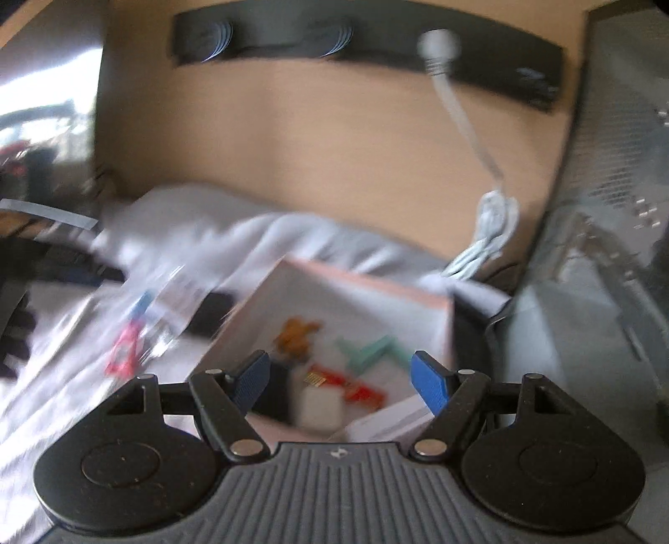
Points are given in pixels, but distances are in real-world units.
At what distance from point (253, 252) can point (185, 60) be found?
0.976 ft

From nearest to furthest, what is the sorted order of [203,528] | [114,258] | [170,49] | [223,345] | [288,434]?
[203,528] < [288,434] < [223,345] < [170,49] < [114,258]

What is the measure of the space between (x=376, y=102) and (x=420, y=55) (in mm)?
77

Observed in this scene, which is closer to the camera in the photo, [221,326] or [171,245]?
[221,326]

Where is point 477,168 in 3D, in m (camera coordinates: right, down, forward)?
(0.160, -0.136, 0.318)

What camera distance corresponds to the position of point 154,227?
37.2 cm

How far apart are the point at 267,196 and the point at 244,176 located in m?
0.04

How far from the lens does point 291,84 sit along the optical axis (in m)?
0.31

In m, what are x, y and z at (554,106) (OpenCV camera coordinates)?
(0.242, -0.200, 0.245)

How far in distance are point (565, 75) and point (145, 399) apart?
1.387 ft

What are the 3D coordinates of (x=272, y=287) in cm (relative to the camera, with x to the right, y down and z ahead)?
(-7.3, 0.3, 33.3)

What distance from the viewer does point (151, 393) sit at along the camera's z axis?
7.0 centimetres

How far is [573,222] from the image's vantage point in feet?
0.78

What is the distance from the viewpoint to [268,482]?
48 millimetres

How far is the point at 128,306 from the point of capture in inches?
13.36

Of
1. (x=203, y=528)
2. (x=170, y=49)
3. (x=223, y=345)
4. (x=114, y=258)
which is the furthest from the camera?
(x=114, y=258)

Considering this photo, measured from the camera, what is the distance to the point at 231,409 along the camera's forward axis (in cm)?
7.0

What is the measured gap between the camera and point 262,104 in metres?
0.34

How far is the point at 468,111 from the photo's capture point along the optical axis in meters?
0.28

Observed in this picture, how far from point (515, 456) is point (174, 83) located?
1.684 feet

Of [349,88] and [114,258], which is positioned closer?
[349,88]

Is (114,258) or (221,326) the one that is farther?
(114,258)

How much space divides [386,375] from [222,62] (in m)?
0.43
